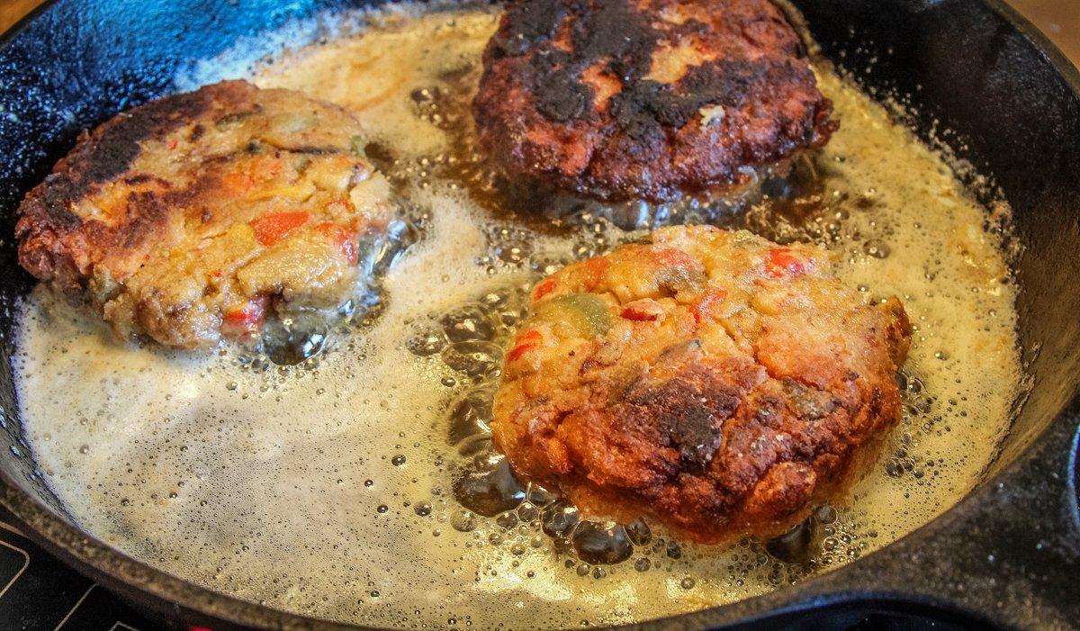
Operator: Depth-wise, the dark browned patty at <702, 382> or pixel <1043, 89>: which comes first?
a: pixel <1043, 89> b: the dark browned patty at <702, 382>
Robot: b
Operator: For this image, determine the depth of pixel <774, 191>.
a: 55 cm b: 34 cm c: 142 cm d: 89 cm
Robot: b
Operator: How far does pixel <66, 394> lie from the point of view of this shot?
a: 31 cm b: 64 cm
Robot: a
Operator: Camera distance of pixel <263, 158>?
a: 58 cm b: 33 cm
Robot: b
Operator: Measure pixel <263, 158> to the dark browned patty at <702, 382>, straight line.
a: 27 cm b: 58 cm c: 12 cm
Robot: c
